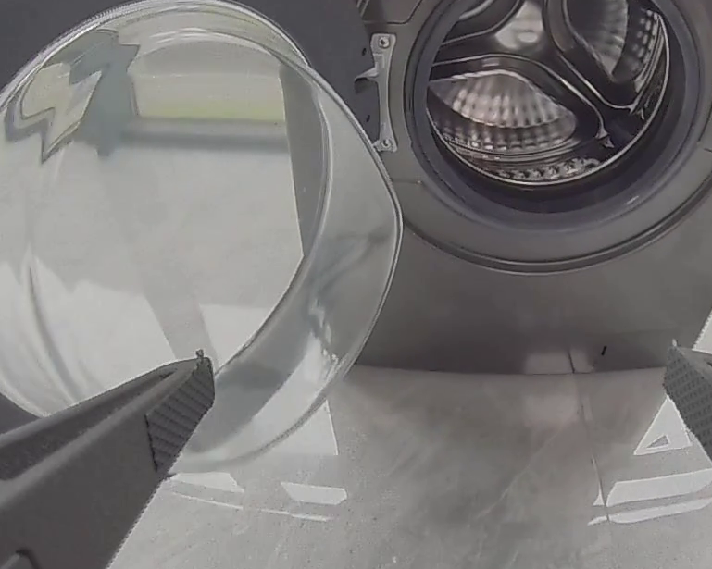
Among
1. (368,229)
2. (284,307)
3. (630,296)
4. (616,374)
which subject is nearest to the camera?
(368,229)

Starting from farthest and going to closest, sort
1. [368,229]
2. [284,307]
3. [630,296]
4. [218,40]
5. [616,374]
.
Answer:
[616,374] → [630,296] → [284,307] → [368,229] → [218,40]

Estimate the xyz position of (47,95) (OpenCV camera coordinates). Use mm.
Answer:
(-156, -82, 209)

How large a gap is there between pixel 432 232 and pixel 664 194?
0.941 ft

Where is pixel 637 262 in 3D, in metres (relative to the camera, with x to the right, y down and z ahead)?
(0.357, -0.011, 0.565)

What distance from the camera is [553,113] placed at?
72.7cm

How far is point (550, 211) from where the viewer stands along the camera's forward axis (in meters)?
0.547

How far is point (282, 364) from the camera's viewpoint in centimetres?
40.7

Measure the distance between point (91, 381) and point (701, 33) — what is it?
0.603m

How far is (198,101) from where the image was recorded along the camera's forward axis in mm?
281

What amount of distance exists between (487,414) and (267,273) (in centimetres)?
46.5

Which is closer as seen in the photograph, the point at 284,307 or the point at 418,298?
the point at 284,307

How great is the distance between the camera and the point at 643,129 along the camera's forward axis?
51.2 cm

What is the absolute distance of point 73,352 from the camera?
0.294 m

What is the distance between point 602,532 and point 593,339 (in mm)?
269

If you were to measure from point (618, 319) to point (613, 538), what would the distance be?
29.8cm

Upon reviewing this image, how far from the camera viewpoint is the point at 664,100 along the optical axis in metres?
0.459

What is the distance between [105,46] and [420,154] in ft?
1.176

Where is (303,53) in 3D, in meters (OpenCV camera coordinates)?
(-0.044, -0.169, 0.333)

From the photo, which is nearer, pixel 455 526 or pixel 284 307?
pixel 284 307

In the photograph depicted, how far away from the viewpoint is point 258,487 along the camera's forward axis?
67.5 centimetres

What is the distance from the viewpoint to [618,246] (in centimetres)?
55.7

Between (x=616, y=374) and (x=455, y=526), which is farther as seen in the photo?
(x=616, y=374)
